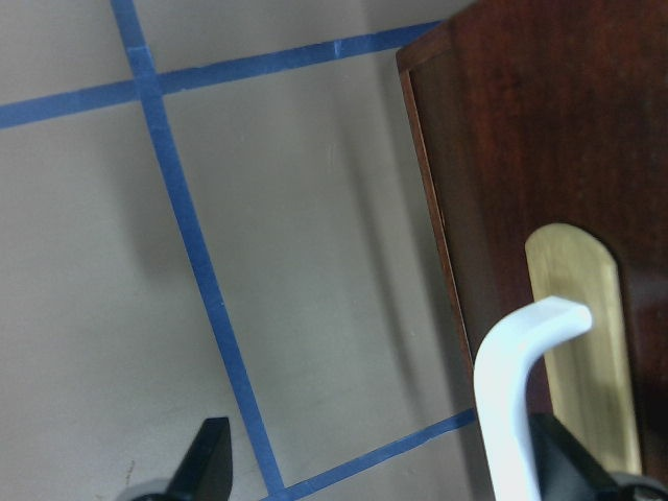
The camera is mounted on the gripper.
Query: If the brass-coloured plate located at (x=571, y=266) were slid straight up to the top edge of the photo, would it still be in the left half?
Result: No.
Query: If this photo were flipped top-to-bottom, on which side of centre would the white curved handle be: right or left?
Result: Right.
